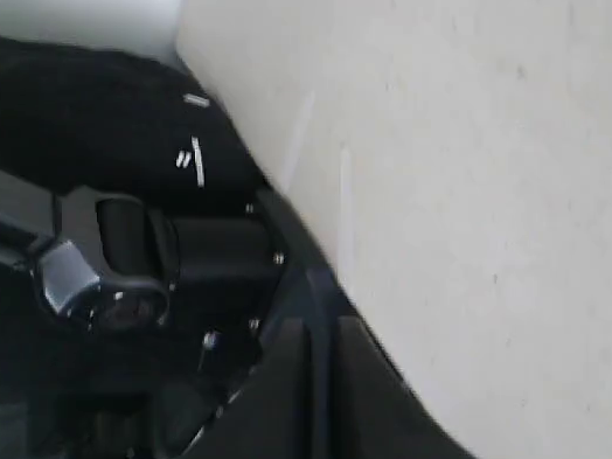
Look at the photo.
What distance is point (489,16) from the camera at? It's roughly 34.0 centimeters from the lens.
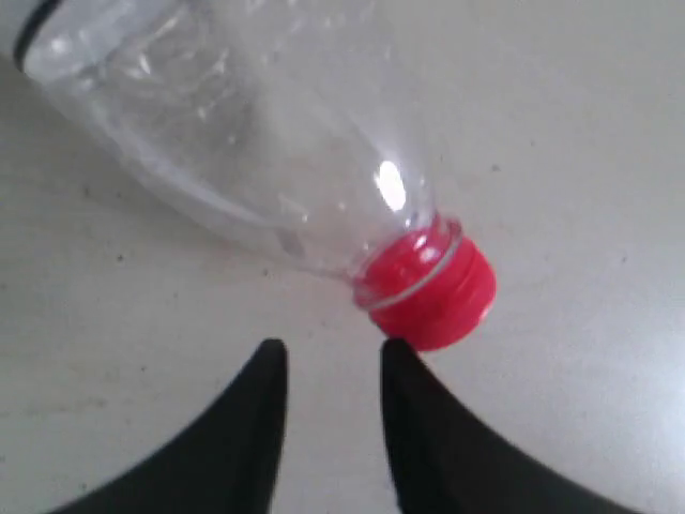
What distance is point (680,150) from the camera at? It's roughly 20.5 centimeters from the lens.
